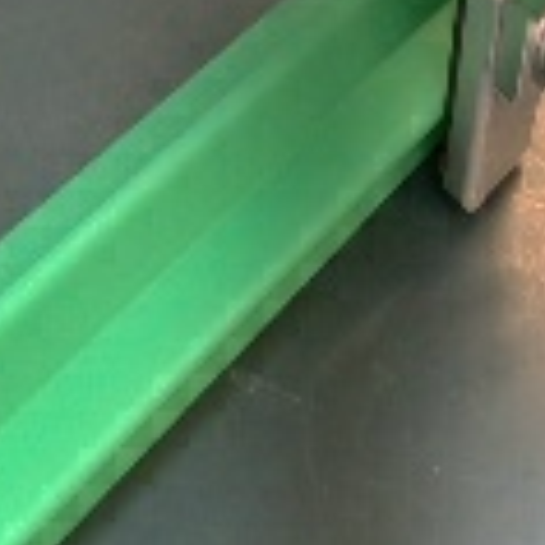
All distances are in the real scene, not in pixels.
Give me the direct distance from the spot at pixel (140, 150) to the spot at pixel (94, 191).
9mm
Distance between the spot at pixel (459, 339) and the spot at pixel (348, 339) please
20mm
What is the distance between the camera and the spot at pixel (85, 334)?
A. 370mm
B. 216mm
C. 634mm
D. 126mm
D
What is the distance between the camera and the spot at pixel (325, 150)?
A. 138mm
B. 84mm
A
How far does the spot at pixel (177, 528) lie from the point of view of this shot?
A. 247mm
B. 121mm
B
The spot at pixel (140, 150) — depth?
A. 127mm
B. 355mm
C. 252mm
D. 179mm
A
depth of the spot at pixel (94, 191)
A. 63mm
B. 125mm
B
